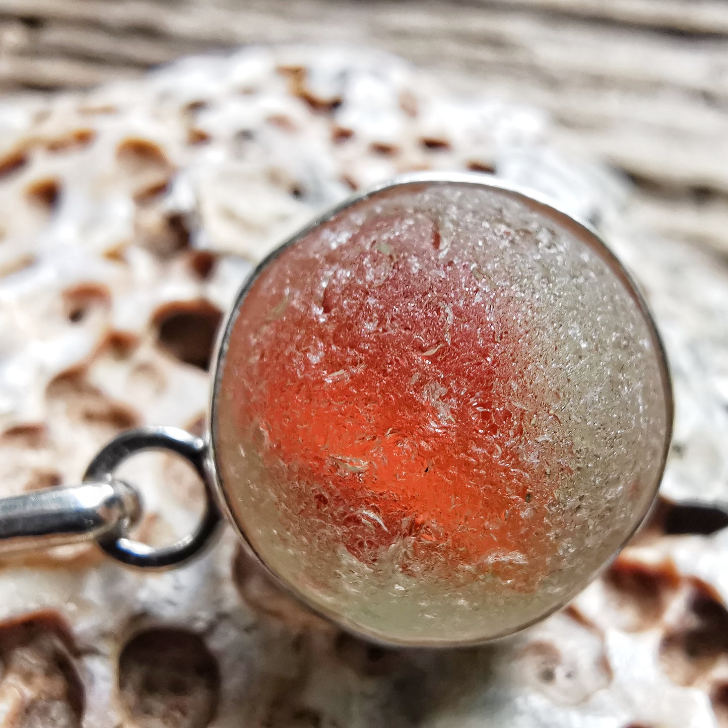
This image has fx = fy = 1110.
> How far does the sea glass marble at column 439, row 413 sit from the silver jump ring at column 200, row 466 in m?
0.010
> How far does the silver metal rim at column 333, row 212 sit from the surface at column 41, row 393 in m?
0.013
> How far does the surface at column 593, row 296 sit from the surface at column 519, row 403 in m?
0.005
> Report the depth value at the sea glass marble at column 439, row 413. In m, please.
0.034
